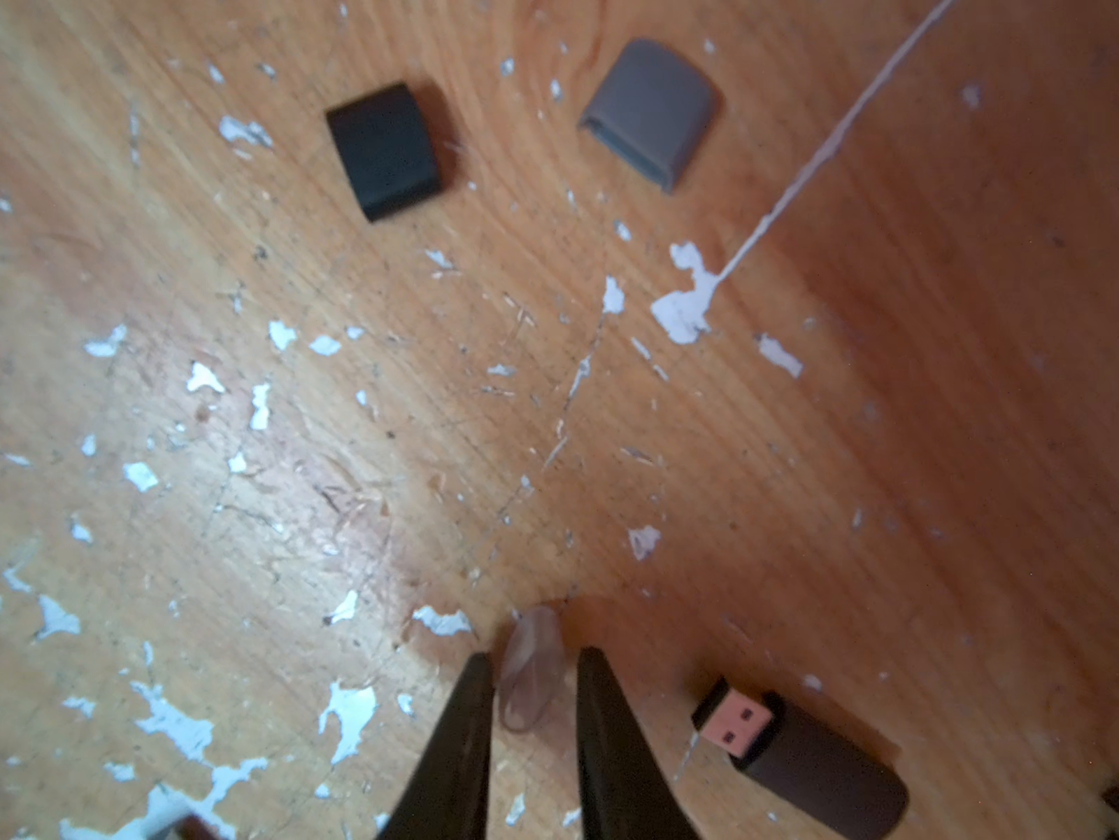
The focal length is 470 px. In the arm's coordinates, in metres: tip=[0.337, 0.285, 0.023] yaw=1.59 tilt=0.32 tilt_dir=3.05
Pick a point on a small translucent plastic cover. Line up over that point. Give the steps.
Small translucent plastic cover: pixel (531, 684)
Where the gripper would land: (540, 674)
Offset right in the image: about -0.002 m
Offset up in the image: about -0.002 m
Image right, in the arm's axes = (cos(yaw), sin(yaw)) = (cos(1.59), sin(1.59)) = (-0.019, 1.000)
Image up, in the arm's axes = (-sin(yaw), cos(yaw)) = (-1.000, -0.019)
Move = offset right * image right + offset up * image up = -0.002 * (-0.019, 1.000) + (-0.002) * (-1.000, -0.019) = (0.002, -0.002) m
New position = tip + move = (0.337, 0.285) + (0.002, -0.002) = (0.339, 0.283) m
Distance to move = sqrt(0.002^2 + (-0.002)^2) = 0.003 m
Lined up to begin with (within 0.02 m)? 0.003 < 0.02, so yes
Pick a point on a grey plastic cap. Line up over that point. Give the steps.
Grey plastic cap: pixel (650, 110)
Where the gripper would land: (540, 674)
Offset right in the image: about 0.018 m
Offset up in the image: about 0.099 m
Image right, in the arm's axes = (cos(yaw), sin(yaw)) = (cos(1.59), sin(1.59)) = (-0.019, 1.000)
Image up, in the arm's axes = (-sin(yaw), cos(yaw)) = (-1.000, -0.019)
Move = offset right * image right + offset up * image up = 0.018 * (-0.019, 1.000) + 0.099 * (-1.000, -0.019) = (-0.099, 0.016) m
New position = tip + move = (0.337, 0.285) + (-0.099, 0.016) = (0.238, 0.301) m
Distance to move = sqrt((-0.099)^2 + 0.016^2) = 0.100 m
Lined up to begin with (within 0.02 m)? 0.100 >= 0.02, so no
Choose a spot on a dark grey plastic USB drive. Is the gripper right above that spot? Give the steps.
Dark grey plastic USB drive: pixel (818, 771)
Where the gripper would land: (540, 674)
Offset right in the image: about 0.060 m
Offset up in the image: about -0.022 m
Image right, in the arm's axes = (cos(yaw), sin(yaw)) = (cos(1.59), sin(1.59)) = (-0.019, 1.000)
Image up, in the arm's axes = (-sin(yaw), cos(yaw)) = (-1.000, -0.019)
Move = offset right * image right + offset up * image up = 0.060 * (-0.019, 1.000) + (-0.022) * (-1.000, -0.019) = (0.021, 0.060) m
New position = tip + move = (0.337, 0.285) + (0.021, 0.060) = (0.358, 0.345) m
Distance to move = sqrt(0.021^2 + 0.060^2) = 0.064 m
Lined up (within 0.02 m)? 0.064 >= 0.02, so no
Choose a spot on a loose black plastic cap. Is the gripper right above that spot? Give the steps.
Loose black plastic cap: pixel (385, 148)
Where the gripper would land: (540, 674)
Offset right in the image: about -0.026 m
Offset up in the image: about 0.092 m
Image right, in the arm's axes = (cos(yaw), sin(yaw)) = (cos(1.59), sin(1.59)) = (-0.019, 1.000)
Image up, in the arm's axes = (-sin(yaw), cos(yaw)) = (-1.000, -0.019)
Move = offset right * image right + offset up * image up = -0.026 * (-0.019, 1.000) + 0.092 * (-1.000, -0.019) = (-0.092, -0.028) m
New position = tip + move = (0.337, 0.285) + (-0.092, -0.028) = (0.245, 0.257) m
Distance to move = sqrt((-0.092)^2 + (-0.028)^2) = 0.096 m
Lined up (within 0.02 m)? 0.096 >= 0.02, so no
